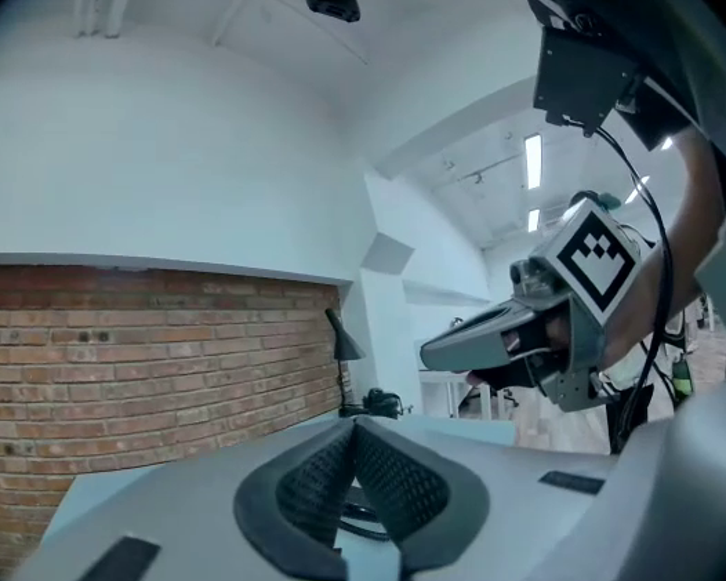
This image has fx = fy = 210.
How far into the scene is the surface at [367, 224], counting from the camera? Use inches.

43.3 in

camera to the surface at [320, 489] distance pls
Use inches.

2.6 in

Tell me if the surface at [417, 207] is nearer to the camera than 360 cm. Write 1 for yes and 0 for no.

1

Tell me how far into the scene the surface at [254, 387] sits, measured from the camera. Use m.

0.725 m

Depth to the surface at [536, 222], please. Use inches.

168.3 in

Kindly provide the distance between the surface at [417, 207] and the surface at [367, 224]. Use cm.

151.3 cm

